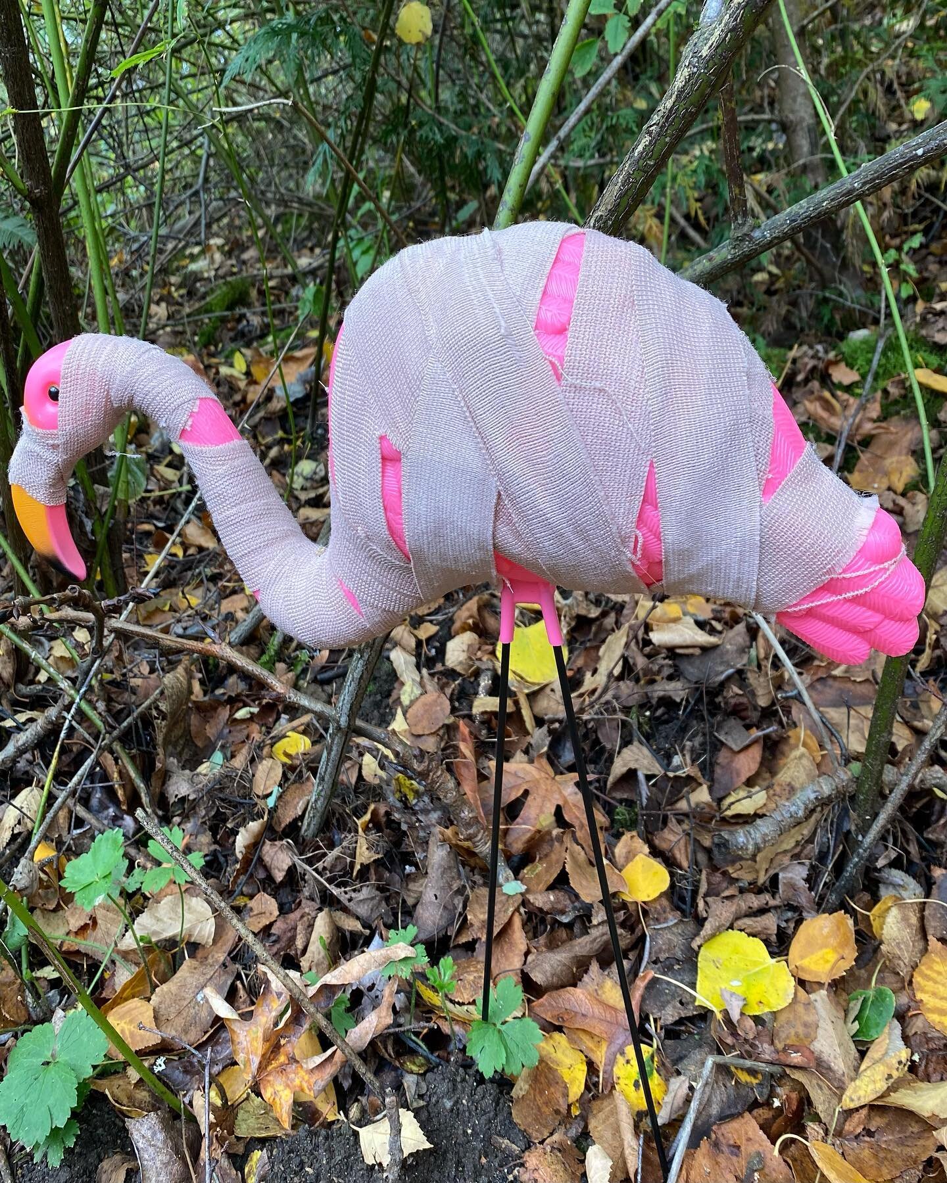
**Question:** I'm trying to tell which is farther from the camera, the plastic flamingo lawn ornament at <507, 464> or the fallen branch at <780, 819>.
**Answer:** the fallen branch

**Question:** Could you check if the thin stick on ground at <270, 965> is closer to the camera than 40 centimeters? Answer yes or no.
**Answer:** no

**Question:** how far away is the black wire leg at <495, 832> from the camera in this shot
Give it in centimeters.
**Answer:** 81.0 centimeters

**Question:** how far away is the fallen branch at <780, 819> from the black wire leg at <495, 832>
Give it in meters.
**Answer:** 0.304 meters

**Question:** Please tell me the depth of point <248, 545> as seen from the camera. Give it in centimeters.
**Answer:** 73.6 centimeters

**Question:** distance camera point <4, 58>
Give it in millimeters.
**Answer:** 886 millimeters

